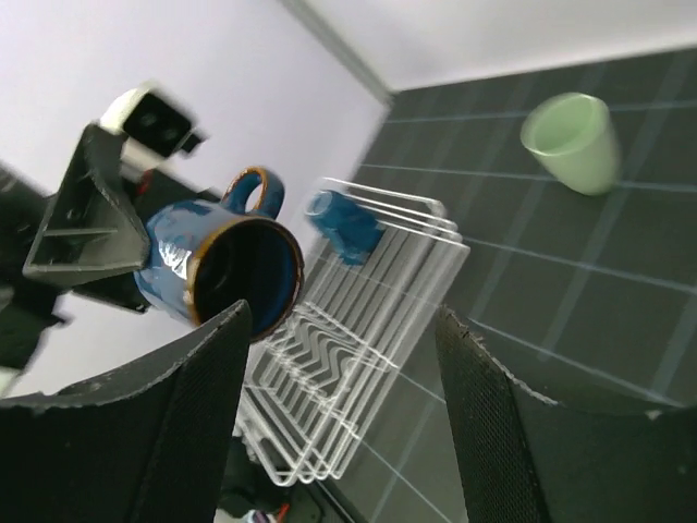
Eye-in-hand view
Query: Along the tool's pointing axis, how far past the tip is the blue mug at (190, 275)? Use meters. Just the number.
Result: 0.041
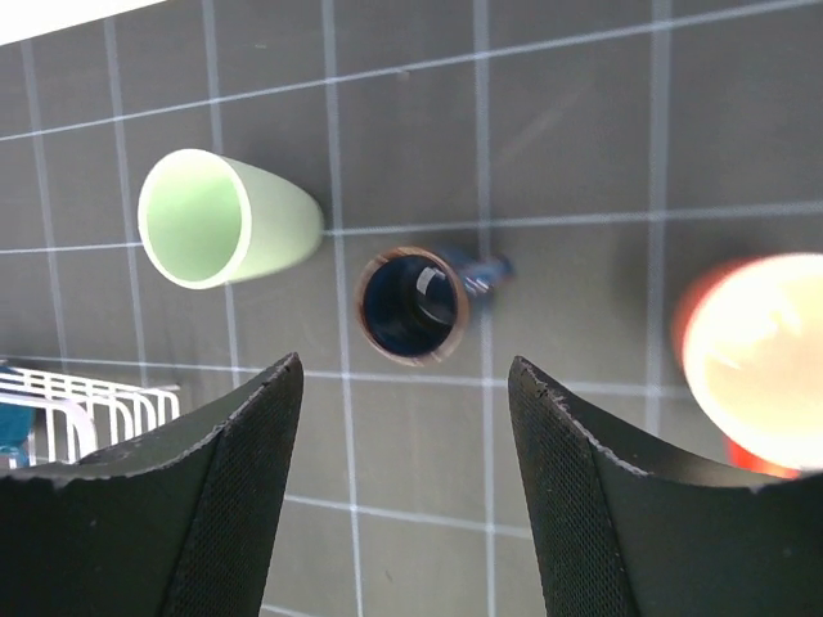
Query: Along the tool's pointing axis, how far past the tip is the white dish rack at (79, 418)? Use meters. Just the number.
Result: 0.076
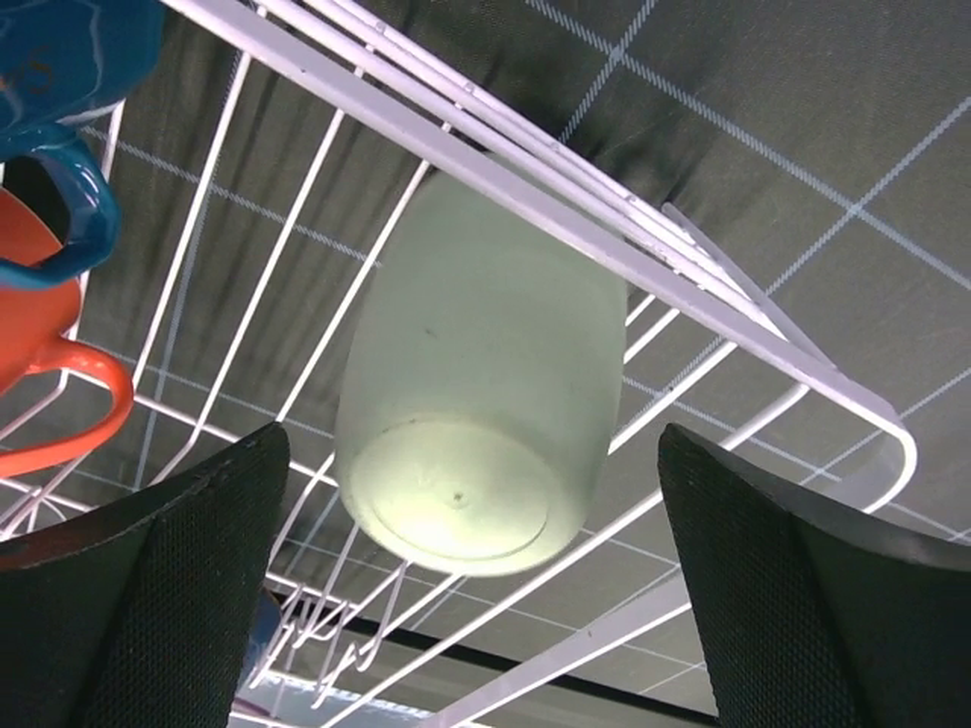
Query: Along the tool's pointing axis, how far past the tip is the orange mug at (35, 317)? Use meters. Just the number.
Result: 0.062
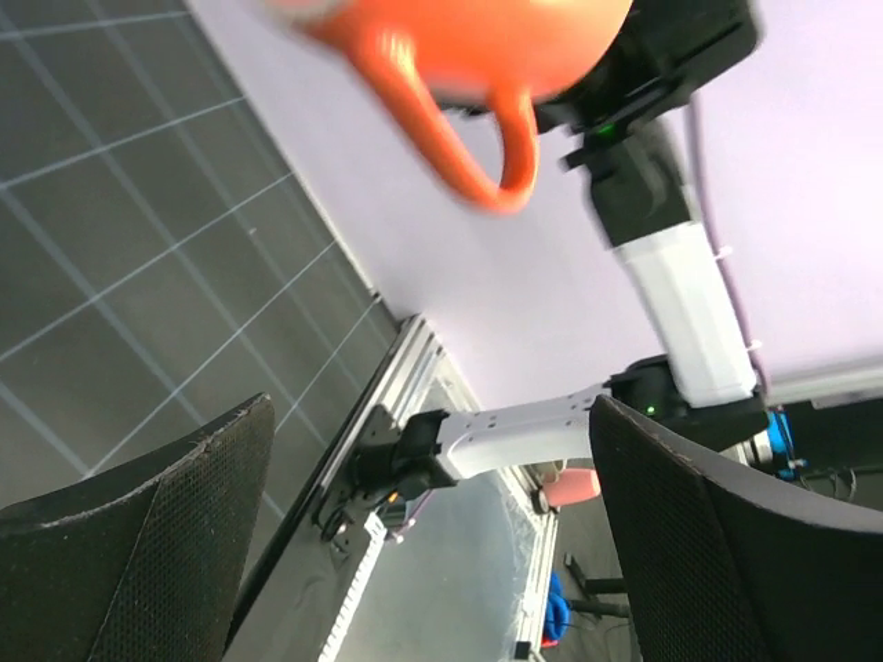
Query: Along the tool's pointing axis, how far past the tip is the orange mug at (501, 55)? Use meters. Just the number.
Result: 0.077
